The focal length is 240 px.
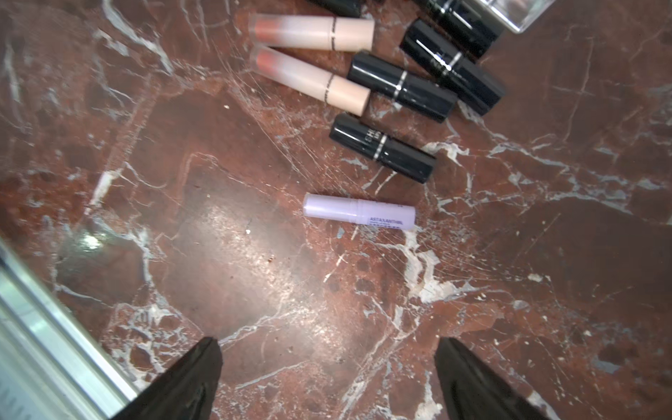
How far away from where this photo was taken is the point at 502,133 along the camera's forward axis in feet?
0.589

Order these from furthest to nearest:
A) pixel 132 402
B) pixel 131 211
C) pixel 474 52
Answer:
pixel 131 211, pixel 474 52, pixel 132 402

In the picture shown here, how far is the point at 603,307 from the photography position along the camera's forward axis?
0.590 ft

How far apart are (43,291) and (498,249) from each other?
1.346 ft

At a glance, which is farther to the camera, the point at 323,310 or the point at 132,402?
the point at 323,310

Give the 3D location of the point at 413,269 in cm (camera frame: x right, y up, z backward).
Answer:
(6.1, -4.4, -19.0)

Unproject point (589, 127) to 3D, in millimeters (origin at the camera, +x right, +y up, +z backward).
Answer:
(177, 54, -174)

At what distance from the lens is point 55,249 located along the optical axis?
218 mm

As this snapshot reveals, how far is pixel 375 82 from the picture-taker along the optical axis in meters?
0.170

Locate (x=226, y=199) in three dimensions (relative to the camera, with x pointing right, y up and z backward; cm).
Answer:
(-9.4, 0.8, -20.0)

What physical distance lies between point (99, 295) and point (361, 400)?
10.02 inches

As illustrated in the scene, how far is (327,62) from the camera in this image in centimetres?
18.7

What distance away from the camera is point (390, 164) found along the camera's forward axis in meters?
0.173

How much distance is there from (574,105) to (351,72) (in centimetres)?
15.8

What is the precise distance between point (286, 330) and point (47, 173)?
262mm

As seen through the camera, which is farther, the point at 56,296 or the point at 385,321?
the point at 56,296

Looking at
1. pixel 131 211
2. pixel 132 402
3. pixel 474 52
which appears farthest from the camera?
pixel 131 211

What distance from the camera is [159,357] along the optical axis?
214mm

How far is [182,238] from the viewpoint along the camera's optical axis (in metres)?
0.205

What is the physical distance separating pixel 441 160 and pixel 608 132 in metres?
0.110

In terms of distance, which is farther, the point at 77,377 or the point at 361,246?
the point at 77,377

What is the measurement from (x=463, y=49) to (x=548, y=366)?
228 millimetres

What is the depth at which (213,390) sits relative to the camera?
0.288 ft
